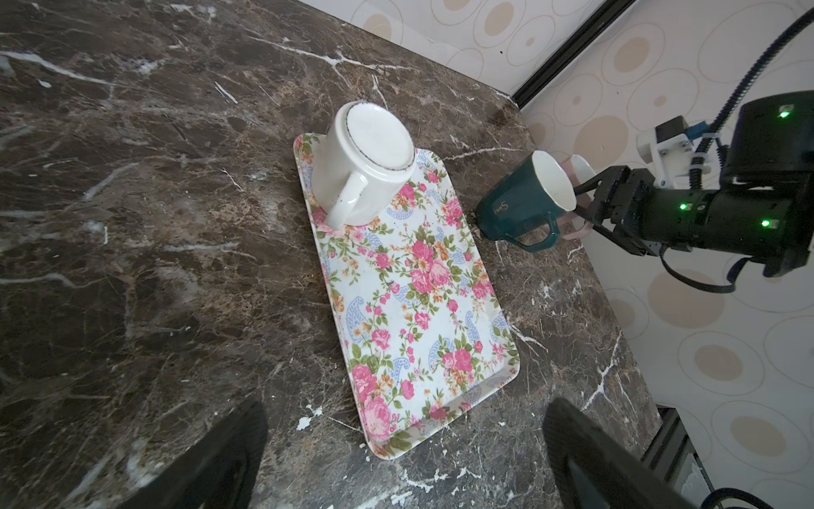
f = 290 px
Which way, left or right, should the white mug at (366, 156) be dragged across the image to reach the dark green mug at (532, 197)?
Answer: right
Is the dark green mug at (532, 197) at a larger or smaller distance from the camera than the white mug at (366, 156)? Say farther or closer.
Answer: farther
Is the white mug at (366, 156) too wide to fit between the fingers when they open to 5 centimeters?
Answer: yes
To reach the handle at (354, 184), which way would the dark green mug at (532, 197) need to slide across the image, right or left?
Answer: left
Moving the dark green mug at (532, 197) so it sits at the handle: farther from the camera, or closer to the camera?
Answer: closer
